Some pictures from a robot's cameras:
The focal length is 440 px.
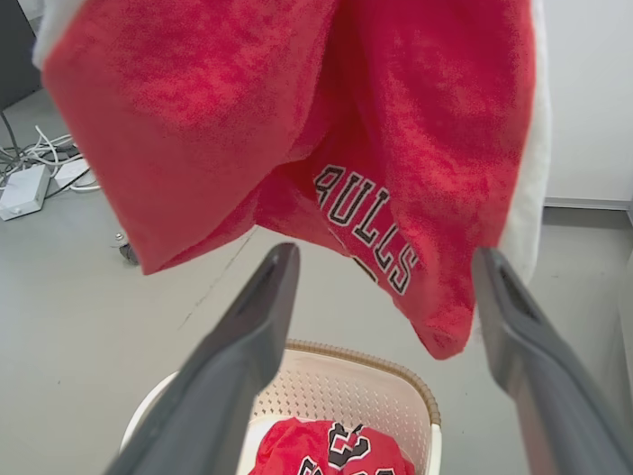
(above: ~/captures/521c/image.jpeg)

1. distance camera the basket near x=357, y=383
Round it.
Around 51cm
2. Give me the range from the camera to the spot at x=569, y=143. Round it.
Around 68cm
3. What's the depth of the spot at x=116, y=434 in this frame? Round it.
Around 65cm
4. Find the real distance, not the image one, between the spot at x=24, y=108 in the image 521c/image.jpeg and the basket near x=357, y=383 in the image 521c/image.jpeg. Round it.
Around 191cm
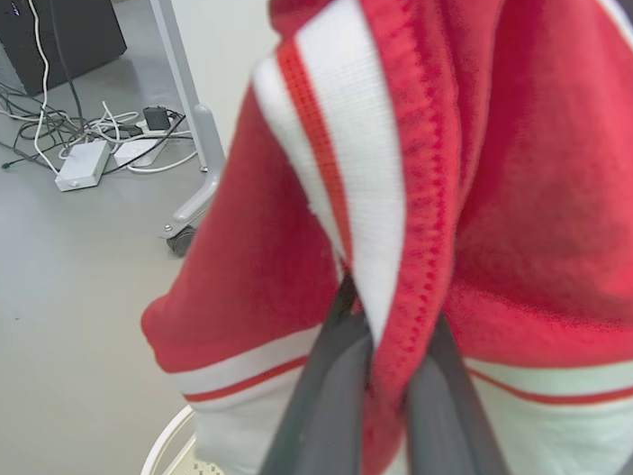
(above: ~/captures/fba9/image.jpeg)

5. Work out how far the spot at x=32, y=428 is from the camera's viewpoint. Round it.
Around 69cm
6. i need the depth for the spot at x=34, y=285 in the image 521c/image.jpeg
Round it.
Around 97cm
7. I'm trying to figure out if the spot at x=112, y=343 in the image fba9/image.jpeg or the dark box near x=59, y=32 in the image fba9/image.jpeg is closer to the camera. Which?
The spot at x=112, y=343 in the image fba9/image.jpeg
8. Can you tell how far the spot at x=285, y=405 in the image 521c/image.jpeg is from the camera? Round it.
Around 58cm
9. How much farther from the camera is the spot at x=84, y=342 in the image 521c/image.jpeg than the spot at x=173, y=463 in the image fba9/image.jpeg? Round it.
35cm
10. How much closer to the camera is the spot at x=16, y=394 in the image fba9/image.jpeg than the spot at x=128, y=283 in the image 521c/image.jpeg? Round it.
18cm
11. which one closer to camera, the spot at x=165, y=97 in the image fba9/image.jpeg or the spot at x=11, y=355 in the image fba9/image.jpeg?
The spot at x=11, y=355 in the image fba9/image.jpeg
